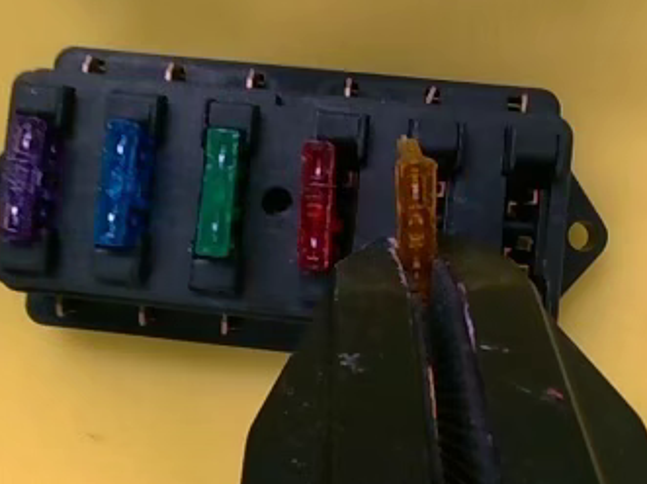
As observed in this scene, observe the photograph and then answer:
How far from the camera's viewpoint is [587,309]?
0.475ft

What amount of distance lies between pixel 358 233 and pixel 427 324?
0.047 metres

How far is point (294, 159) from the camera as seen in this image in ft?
0.430

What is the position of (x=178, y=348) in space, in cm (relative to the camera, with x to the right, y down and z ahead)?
(-2.9, 2.1, 15.2)

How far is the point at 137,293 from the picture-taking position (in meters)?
0.132

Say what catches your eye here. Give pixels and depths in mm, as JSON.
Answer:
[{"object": "amber fuse", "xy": [415, 200], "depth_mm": 96}]

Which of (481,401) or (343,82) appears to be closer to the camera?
(481,401)

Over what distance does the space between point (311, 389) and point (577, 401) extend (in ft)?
0.077

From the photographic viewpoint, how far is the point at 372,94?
13.8cm

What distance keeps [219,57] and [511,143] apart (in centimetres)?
6.3

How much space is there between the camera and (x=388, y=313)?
75 millimetres

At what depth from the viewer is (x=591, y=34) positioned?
0.146 m

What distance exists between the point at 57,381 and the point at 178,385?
0.024m

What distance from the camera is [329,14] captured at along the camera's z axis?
0.152 metres

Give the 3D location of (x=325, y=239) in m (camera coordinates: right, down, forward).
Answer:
(0.000, 0.000, 0.127)

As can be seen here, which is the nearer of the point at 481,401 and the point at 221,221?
the point at 481,401

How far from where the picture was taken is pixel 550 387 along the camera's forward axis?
0.067 meters
